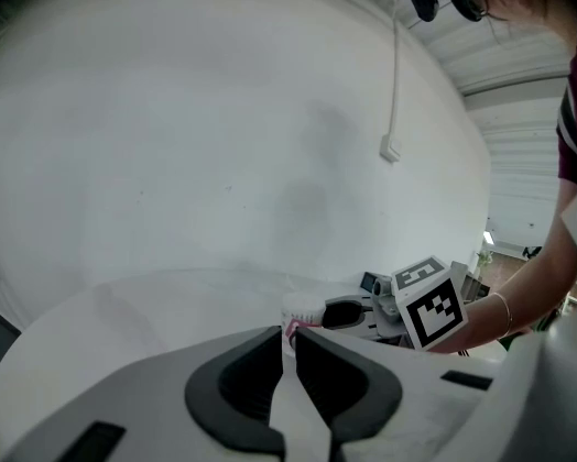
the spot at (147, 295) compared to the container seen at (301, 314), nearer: the container seen at (301, 314)
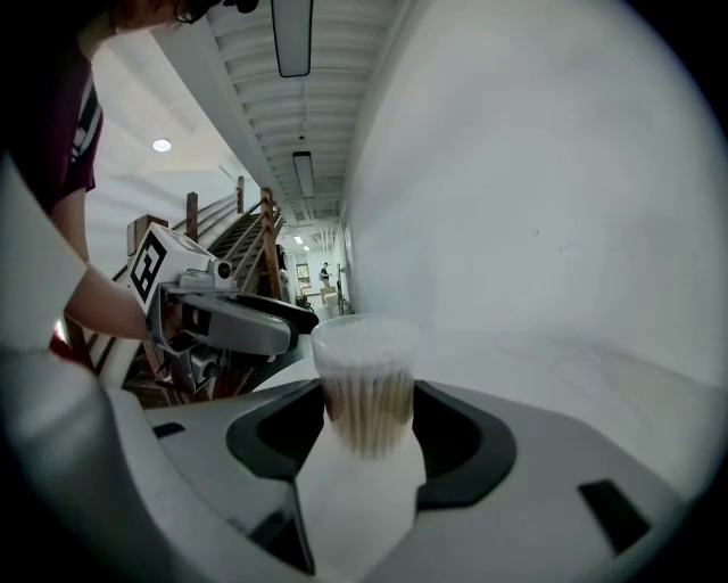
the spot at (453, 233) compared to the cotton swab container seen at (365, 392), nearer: the cotton swab container seen at (365, 392)
